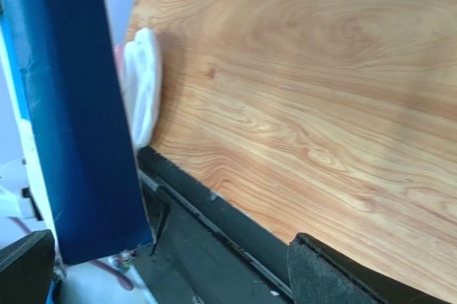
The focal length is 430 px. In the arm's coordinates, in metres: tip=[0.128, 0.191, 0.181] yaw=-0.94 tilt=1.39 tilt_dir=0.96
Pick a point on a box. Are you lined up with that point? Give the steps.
Box: at (70, 106)
Spot straight below the gripper: (455, 266)
Error right in the picture ≈ 0.007 m (measured in the arm's xy plane; from this camera angle, the point appears left of the landing spot)
Error up in the picture ≈ 0.036 m
Picture right, in the arm's axes = (cos(yaw), sin(yaw)) = (cos(-0.94), sin(-0.94)) = (0.590, -0.808)
Picture up, in the arm's axes = (-sin(yaw), cos(yaw)) = (0.808, 0.590)
Move = error right × picture right + error up × picture up = 0.007 × (0.590, -0.808) + 0.036 × (0.808, 0.590) = (0.033, 0.016) m
Goal = tip + move = (0.128, 0.191) + (0.033, 0.016) = (0.161, 0.207) m
Distance to move = √(0.033² + 0.016²) = 0.037 m
Lined up (within 0.02 m)? 0.037 ≥ 0.02, so no
